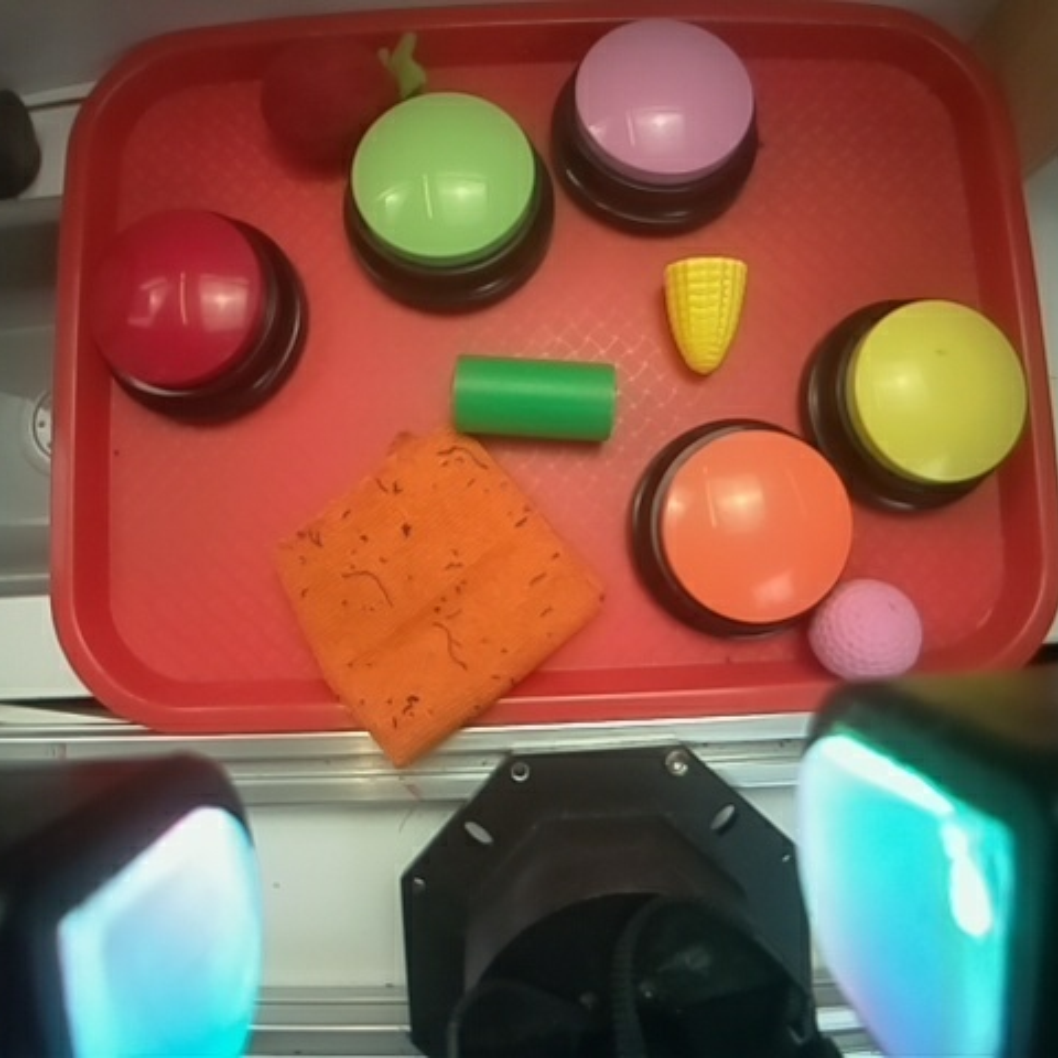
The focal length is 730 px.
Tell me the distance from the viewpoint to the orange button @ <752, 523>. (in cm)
Roughly 26.2 centimeters.
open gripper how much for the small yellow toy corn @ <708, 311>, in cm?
It measures about 2.8 centimeters.
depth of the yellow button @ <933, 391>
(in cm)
Estimated at 26.2 centimeters.
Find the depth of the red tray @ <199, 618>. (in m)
Roughly 0.298 meters from the viewpoint.
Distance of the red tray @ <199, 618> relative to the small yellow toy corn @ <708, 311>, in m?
About 0.240 meters, straight-line.
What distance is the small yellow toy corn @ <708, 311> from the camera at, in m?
Roughly 0.282 meters.
